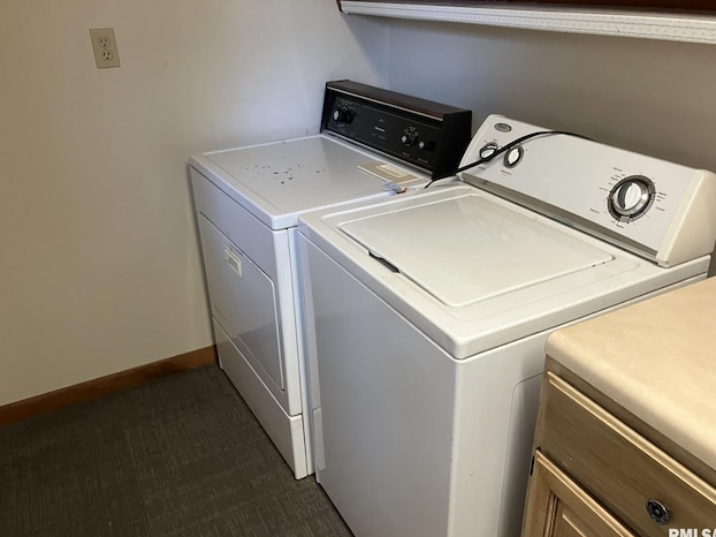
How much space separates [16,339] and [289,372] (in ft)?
3.44

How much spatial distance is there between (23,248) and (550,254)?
1660mm

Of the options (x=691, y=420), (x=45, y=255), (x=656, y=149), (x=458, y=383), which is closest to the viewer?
(x=691, y=420)

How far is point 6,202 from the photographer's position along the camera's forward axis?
74.1 inches

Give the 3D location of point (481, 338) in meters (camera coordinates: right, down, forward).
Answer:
(0.20, 0.11, 0.96)

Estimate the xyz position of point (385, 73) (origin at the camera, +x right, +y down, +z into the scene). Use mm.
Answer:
(106, -765, 2348)

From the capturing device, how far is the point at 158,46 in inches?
75.8

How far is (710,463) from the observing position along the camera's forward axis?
0.68m

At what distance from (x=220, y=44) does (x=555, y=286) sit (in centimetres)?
146

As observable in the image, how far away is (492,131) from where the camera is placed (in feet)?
5.19

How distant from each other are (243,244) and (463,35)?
38.4 inches

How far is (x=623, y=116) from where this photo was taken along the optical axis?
1481mm

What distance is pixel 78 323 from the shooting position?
2.13 m

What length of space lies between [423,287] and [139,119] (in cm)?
133

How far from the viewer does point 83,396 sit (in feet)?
7.28

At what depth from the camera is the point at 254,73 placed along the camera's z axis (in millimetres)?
2093

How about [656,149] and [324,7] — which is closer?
[656,149]

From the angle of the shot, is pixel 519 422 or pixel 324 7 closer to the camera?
pixel 519 422

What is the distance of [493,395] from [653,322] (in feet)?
0.93

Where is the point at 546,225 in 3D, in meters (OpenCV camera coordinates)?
(0.42, -0.10, 1.34)

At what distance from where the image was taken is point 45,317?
6.77 feet

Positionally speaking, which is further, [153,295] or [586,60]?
[153,295]

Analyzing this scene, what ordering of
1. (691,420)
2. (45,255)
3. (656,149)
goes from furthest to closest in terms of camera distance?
(45,255) > (656,149) > (691,420)
